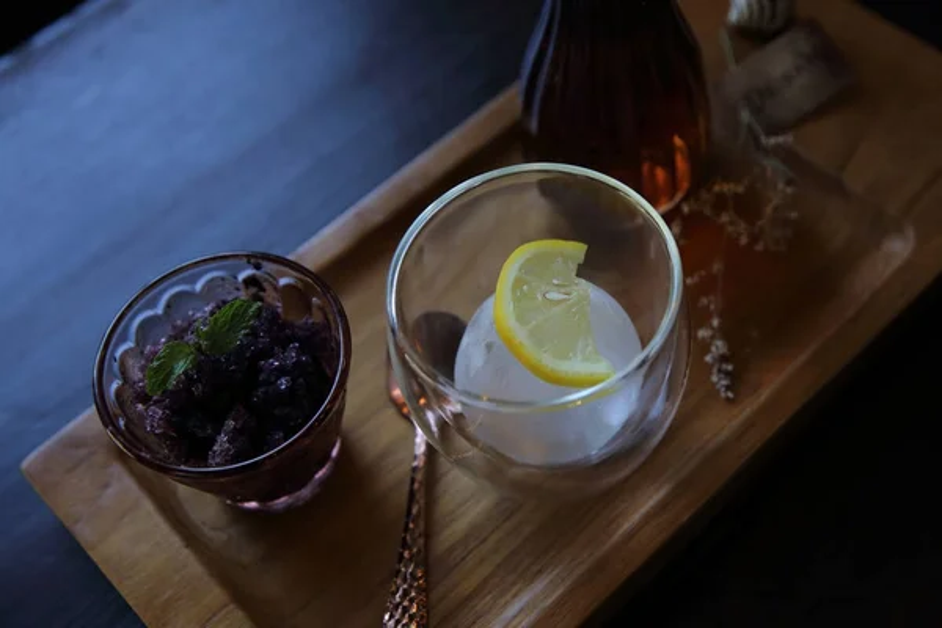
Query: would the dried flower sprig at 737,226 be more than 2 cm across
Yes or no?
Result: Yes.
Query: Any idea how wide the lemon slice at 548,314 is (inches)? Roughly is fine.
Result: Roughly 1 in.
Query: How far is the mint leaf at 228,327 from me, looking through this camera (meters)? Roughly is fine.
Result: Roughly 0.50 m.
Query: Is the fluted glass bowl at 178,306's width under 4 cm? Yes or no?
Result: No.
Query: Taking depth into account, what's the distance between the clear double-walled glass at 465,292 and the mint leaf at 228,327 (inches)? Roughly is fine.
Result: Roughly 3 in.
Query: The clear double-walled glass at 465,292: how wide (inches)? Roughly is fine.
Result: Roughly 4 in.
